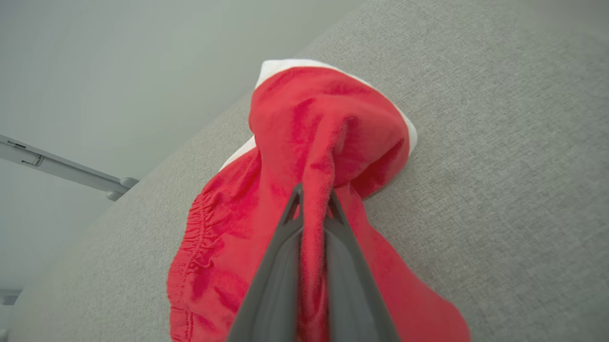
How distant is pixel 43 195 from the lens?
640 millimetres

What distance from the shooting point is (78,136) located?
21.61 inches

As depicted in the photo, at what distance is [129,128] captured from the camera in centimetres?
57.9

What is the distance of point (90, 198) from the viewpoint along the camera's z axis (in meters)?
0.69

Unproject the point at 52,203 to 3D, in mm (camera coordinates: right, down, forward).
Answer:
(-753, 102, 670)

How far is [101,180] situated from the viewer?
0.65 meters

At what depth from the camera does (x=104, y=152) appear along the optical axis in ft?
2.01

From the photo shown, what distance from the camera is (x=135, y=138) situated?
1.996 ft

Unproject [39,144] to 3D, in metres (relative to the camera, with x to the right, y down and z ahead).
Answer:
(-0.633, -0.059, 0.532)

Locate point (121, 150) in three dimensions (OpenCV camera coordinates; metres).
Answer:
(-0.492, -0.050, 0.624)

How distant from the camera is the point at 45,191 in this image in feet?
2.08

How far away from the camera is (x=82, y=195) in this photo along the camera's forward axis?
687 mm
